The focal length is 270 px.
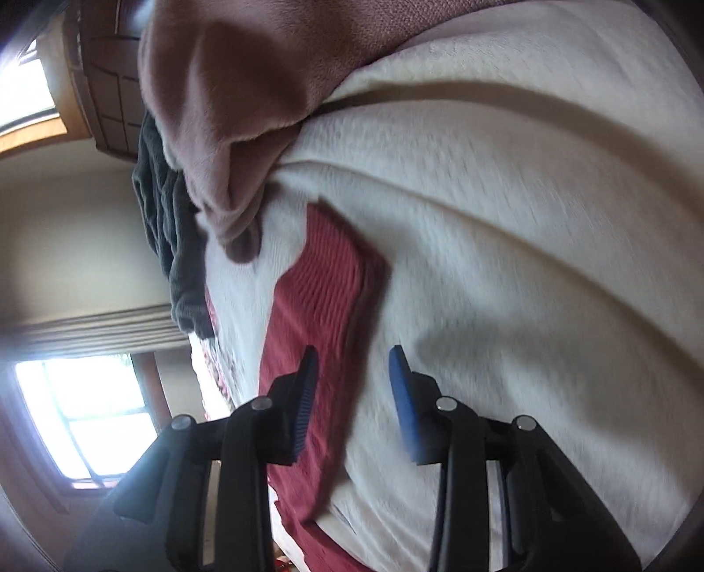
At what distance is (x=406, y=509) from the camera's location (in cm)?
15.0

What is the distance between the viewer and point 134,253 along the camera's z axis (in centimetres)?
138.5

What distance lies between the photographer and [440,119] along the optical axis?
10.5 cm

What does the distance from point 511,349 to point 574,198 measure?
6.5 cm

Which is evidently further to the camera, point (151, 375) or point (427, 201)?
point (151, 375)

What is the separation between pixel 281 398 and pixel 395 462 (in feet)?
0.397

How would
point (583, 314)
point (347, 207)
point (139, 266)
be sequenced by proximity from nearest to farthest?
point (583, 314), point (347, 207), point (139, 266)

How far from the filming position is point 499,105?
0.270ft

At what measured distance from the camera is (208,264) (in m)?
0.480

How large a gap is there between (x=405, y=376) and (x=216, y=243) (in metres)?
0.408

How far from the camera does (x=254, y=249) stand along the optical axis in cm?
27.0

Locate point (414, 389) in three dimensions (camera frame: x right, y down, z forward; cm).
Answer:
(2.2, 3.6, 8.8)

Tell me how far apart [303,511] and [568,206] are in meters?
0.429

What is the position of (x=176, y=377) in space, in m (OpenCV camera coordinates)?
(-1.330, 0.689, 1.655)

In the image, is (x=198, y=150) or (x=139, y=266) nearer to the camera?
(x=198, y=150)

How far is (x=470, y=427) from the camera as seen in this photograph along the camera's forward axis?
0.066m

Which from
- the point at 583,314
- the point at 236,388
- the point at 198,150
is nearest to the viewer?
the point at 583,314

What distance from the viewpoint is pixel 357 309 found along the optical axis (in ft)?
0.518

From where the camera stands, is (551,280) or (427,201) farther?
(427,201)

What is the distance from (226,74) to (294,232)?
137 millimetres

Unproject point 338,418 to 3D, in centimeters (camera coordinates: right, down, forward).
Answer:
(-1.1, 10.1, 18.9)

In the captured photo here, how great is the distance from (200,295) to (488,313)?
0.609 m

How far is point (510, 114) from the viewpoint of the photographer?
3.15 inches
